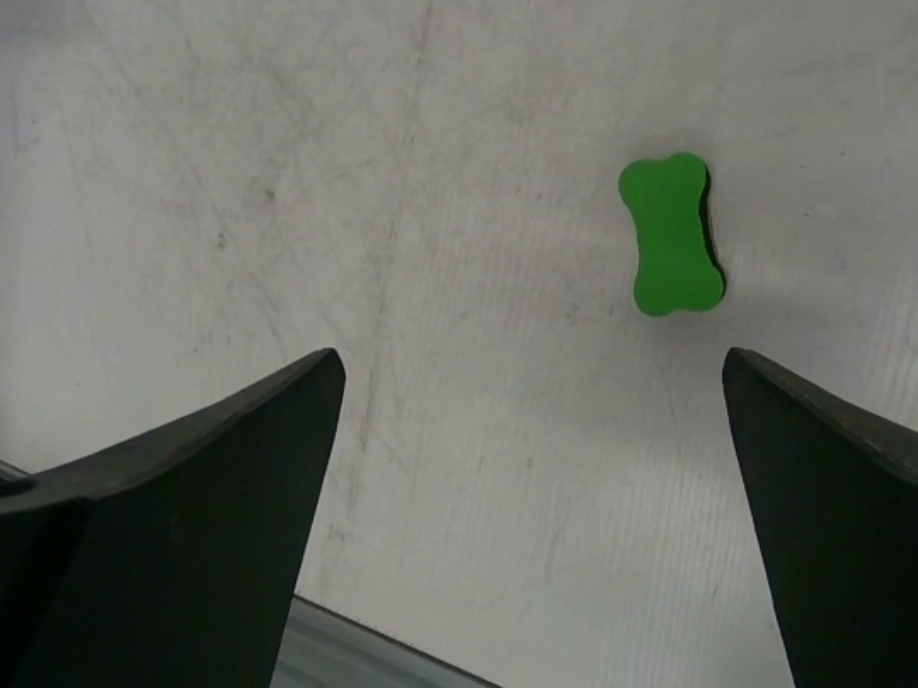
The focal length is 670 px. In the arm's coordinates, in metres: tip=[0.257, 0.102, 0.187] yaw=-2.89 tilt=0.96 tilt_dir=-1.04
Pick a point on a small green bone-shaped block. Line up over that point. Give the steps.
Small green bone-shaped block: at (665, 193)
Where the gripper would land: (675, 333)
Error right in the picture ≈ -0.001 m
Error up in the picture ≈ 0.064 m
Picture right, in the arm's axes = (cos(yaw), sin(yaw)) = (cos(-2.89), sin(-2.89)) = (-0.969, -0.249)
Picture up, in the arm's axes = (-sin(yaw), cos(yaw)) = (0.249, -0.969)
Move = error right × picture right + error up × picture up = -0.001 × (-0.969, -0.249) + 0.064 × (0.249, -0.969) = (0.017, -0.062) m
New position = tip + move = (0.257, 0.102) + (0.017, -0.062) = (0.274, 0.040) m
Length of the move = √(0.017² + (-0.062)²) = 0.064 m
Lined up before the move (within 0.02 m)? 0.064 ≥ 0.02, so no
